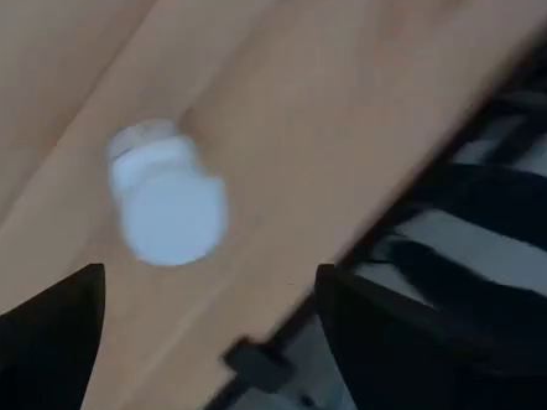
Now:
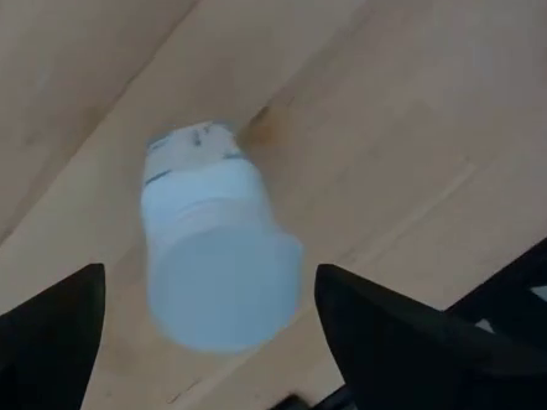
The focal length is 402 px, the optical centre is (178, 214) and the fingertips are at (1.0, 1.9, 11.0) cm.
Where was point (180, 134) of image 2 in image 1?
[131, 128]
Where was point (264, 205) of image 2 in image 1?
[197, 162]
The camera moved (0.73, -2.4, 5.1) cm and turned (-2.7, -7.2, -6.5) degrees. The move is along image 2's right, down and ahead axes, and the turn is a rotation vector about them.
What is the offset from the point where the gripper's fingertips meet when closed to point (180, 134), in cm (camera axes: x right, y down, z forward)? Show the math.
In image 1: (131, 128)
Lens distortion: small
Corrected for the turn = (131, 128) rotated by (2.7, 7.2, 6.5) degrees = (193, 107)
Disparity in y = 107 − 134 = -27 px
Pixels from centre = 107 − 214 = -107 px
Depth = (focal length × move down − pixels from centre × move ahead) / disparity = (402 × (-2.4) − (-107) × 5.1) / (-27) = (-964.8 − (-545.7)) / (-27) = -419.1 / (-27) = 15.5 cm
Right of the camera = (x − centre x) × depth / focal length = (180 − 178) × 15.5 / 402 = 0.1 cm
Down from the camera = (y − centre y) × depth / focal length = (134 − 214) × 15.5 / 402 = -3.1 cm
Offset = (right, down, depth) − fingertips = (0.1, -3.1, 15.5) − (1.0, 1.9, 11.0) = (-0.9, -5.0, 4.5) cm
Between the fingers? no
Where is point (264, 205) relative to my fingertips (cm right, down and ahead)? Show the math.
In image 1: (197, 162)
Lens distortion: small
Corrected for the turn = (197, 162) rotated by (2.7, 7.2, 6.5) degrees = (255, 147)
Disparity in y = 147 − 205 = -58 px
Pixels from centre = 147 − 214 = -67 px
Depth = (focal length × move down − pixels from centre × move ahead) / disparity = (402 × (-2.4) − (-67) × 5.1) / (-58) = (-964.8 − (-341.7)) / (-58) = -623.1 / (-58) = 10.7 cm
Right of the camera = (x − centre x) × depth / focal length = (264 − 178) × 10.7 / 402 = 2.3 cm
Down from the camera = (y − centre y) × depth / focal length = (205 − 214) × 10.7 / 402 = -0.2 cm
Offset = (right, down, depth) − fingertips = (2.3, -0.2, 10.7) − (1.0, 1.9, 11.0) = (1.3, -2.1, -0.3) cm
Between the fingers? no
